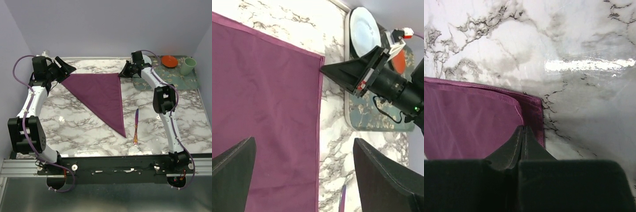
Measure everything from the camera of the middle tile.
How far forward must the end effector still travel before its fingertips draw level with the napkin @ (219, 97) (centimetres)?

15.2

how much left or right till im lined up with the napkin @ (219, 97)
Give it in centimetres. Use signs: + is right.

-12.7

